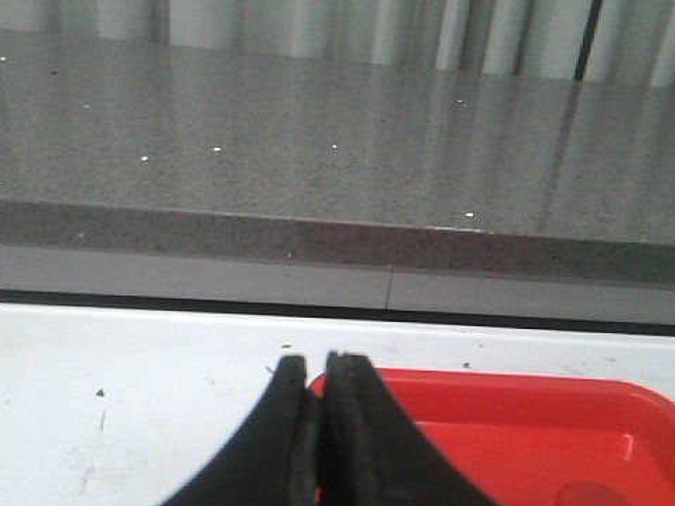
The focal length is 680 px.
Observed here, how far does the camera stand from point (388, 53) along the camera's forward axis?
1.129m

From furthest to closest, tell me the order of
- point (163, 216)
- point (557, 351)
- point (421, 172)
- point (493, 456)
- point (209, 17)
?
point (209, 17) > point (421, 172) > point (557, 351) > point (163, 216) > point (493, 456)

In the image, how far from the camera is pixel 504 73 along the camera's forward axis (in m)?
1.151

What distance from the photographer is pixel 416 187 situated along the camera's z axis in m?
0.646

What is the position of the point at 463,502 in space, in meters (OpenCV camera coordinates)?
(0.014, 0.027, 0.075)

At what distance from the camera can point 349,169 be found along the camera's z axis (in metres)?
0.671

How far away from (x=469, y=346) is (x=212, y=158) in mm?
299

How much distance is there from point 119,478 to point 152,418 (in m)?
0.056

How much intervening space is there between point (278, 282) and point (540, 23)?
0.761 meters

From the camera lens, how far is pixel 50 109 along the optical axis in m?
0.751

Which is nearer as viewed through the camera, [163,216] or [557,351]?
[163,216]

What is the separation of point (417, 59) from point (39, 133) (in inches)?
26.12

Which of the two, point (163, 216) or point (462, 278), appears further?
point (462, 278)

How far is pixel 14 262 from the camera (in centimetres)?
56.8

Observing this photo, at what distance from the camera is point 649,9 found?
1.121 m

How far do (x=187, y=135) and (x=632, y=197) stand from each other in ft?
1.482

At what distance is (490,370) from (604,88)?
760 mm

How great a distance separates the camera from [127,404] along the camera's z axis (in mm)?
479

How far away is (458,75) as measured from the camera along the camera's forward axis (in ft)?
3.655

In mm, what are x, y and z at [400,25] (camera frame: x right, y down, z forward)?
(101, -364, 1097)

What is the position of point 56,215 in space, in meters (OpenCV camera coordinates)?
(-0.224, -0.030, 0.543)

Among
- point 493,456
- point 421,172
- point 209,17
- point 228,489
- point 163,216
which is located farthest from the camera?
point 209,17

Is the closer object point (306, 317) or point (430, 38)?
point (306, 317)
